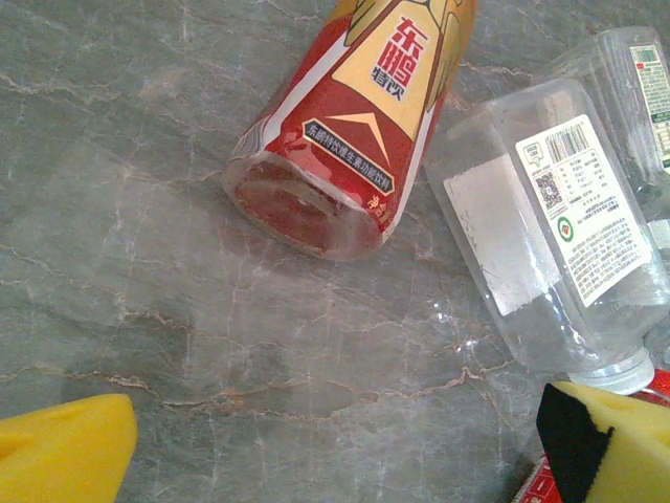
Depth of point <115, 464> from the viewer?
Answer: 0.090 meters
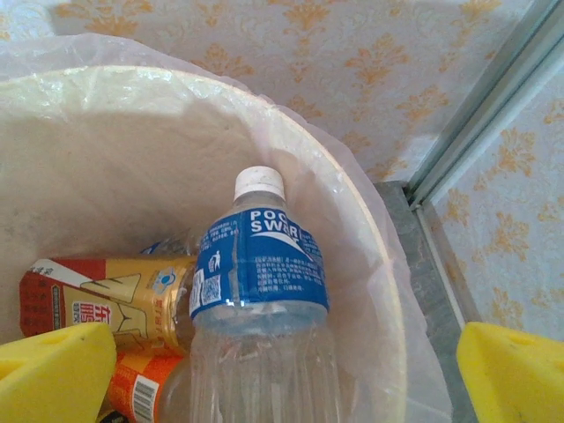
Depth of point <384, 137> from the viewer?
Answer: 0.418 meters
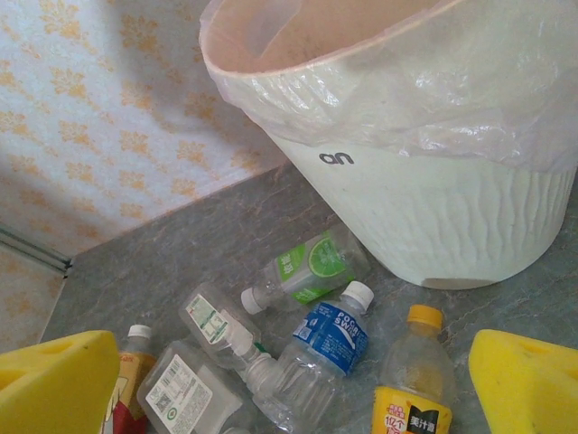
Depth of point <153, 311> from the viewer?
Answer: 0.577 meters
